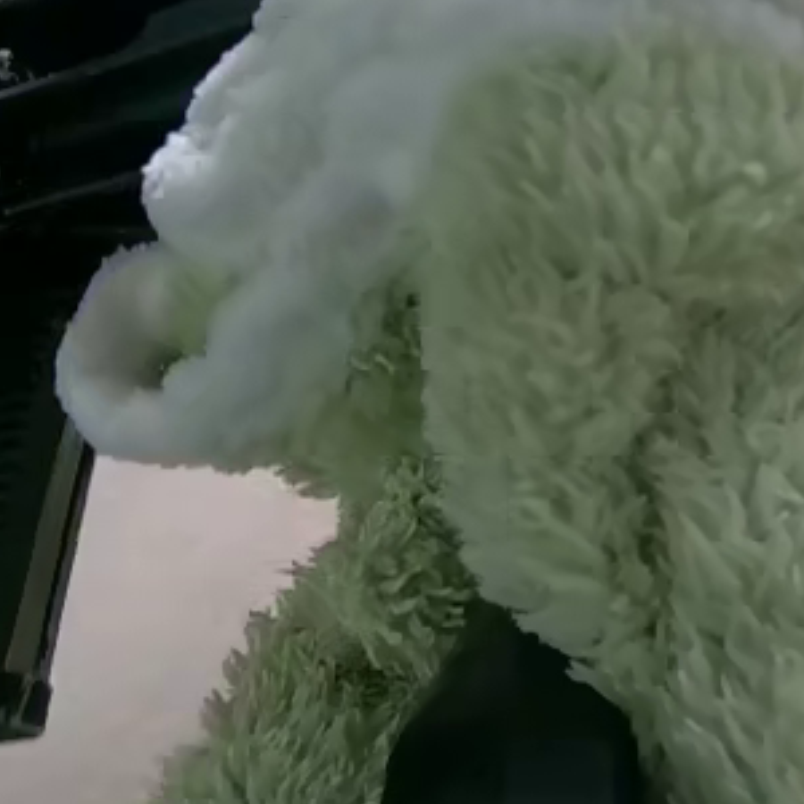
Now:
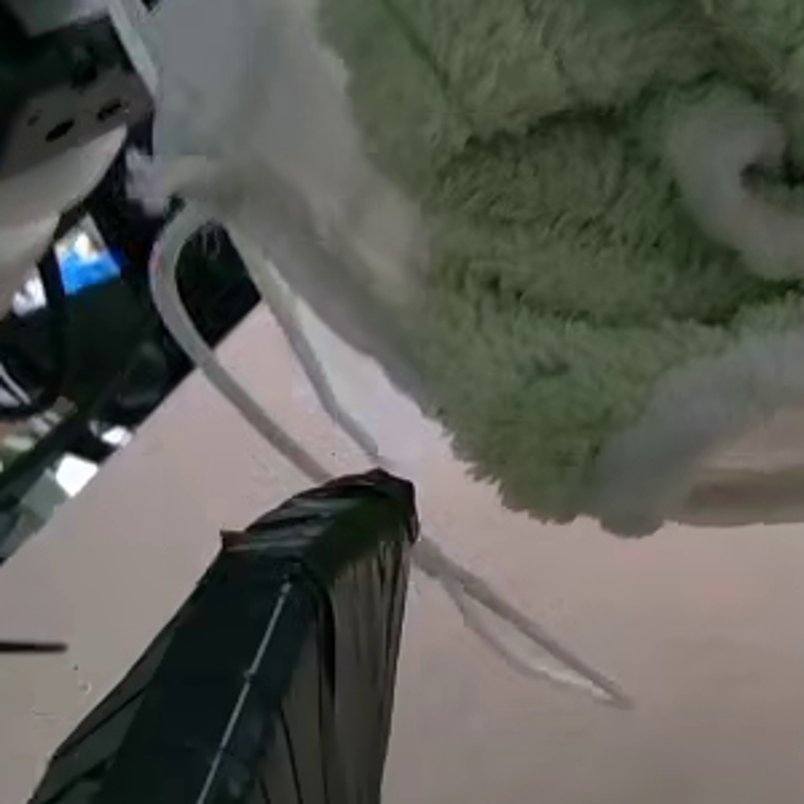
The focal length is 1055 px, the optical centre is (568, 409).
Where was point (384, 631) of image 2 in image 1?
on the gripper
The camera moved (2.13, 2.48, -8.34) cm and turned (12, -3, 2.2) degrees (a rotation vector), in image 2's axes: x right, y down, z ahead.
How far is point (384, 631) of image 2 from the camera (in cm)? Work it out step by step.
In image 1: it moves with the camera, so can't triangulate
Depth ~ 9.1 cm
